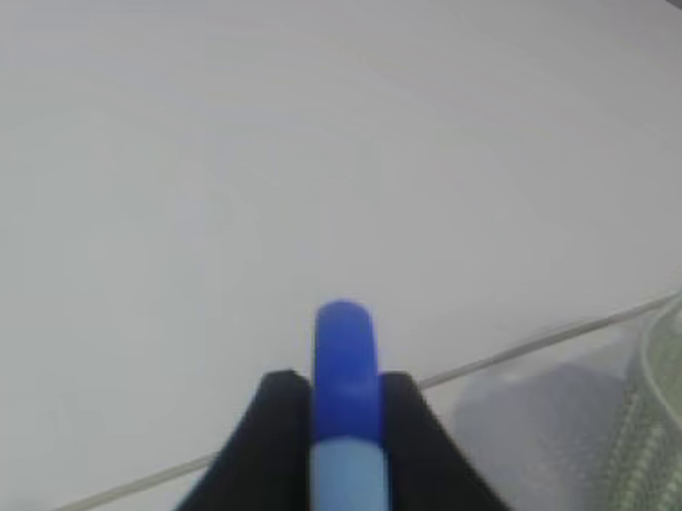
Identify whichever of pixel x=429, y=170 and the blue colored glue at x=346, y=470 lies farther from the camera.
Pixel x=429, y=170.
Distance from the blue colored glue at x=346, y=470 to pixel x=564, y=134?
Approx. 468 mm.
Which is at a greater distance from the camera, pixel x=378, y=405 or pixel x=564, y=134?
Pixel x=564, y=134.
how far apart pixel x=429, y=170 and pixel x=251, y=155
Approx. 97 mm.
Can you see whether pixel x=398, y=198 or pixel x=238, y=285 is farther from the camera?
Pixel x=398, y=198.
